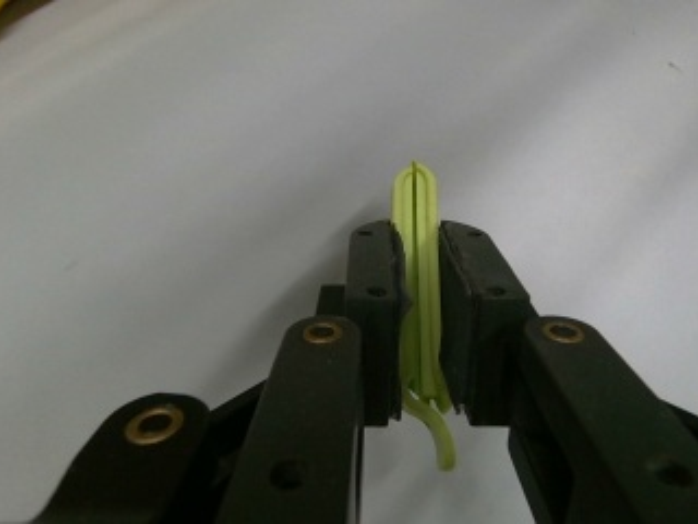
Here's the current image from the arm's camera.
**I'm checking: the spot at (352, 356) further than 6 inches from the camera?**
No.

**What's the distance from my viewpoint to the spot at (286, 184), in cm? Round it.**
14 centimeters.

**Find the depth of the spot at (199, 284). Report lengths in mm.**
130 millimeters.

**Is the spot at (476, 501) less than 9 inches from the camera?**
Yes.

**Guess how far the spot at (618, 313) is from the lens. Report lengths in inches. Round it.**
5 inches.

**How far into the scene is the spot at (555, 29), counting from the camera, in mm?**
163 millimeters.

